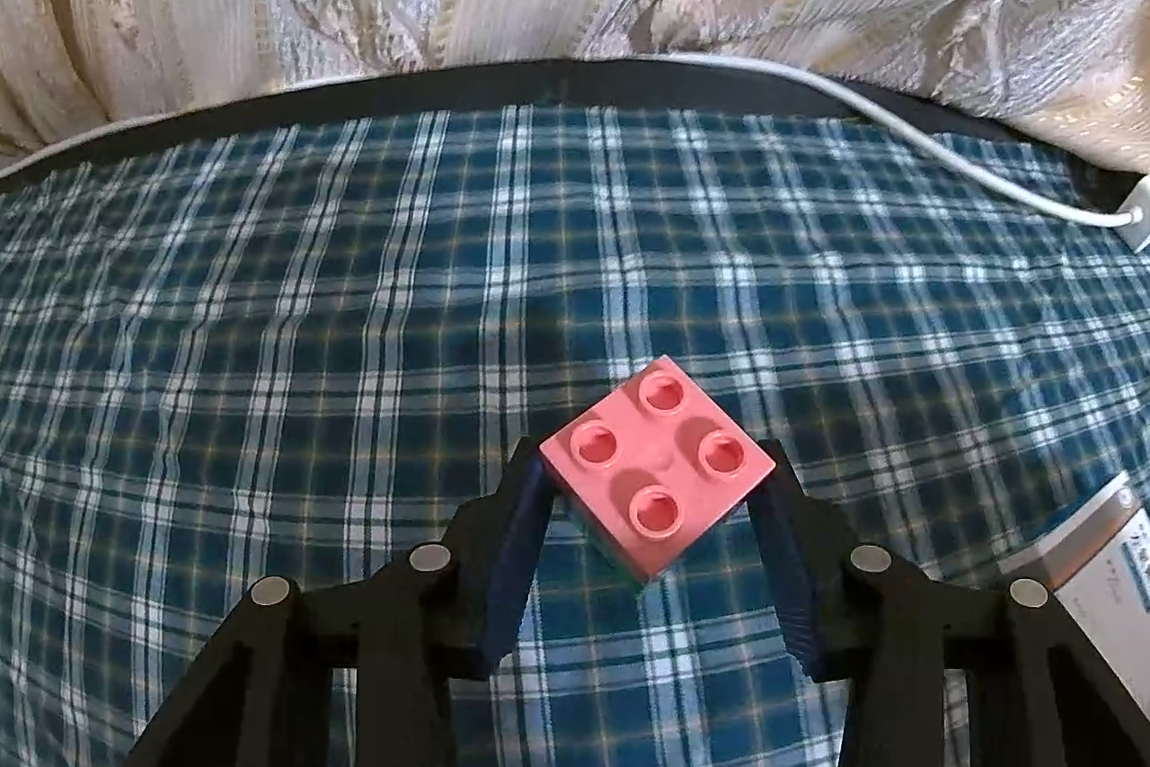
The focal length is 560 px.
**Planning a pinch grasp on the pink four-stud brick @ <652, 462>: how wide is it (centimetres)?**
3 centimetres.

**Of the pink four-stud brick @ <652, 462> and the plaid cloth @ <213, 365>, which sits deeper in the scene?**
The plaid cloth.

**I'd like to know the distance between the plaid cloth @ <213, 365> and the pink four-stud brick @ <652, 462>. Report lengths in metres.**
0.15 metres.

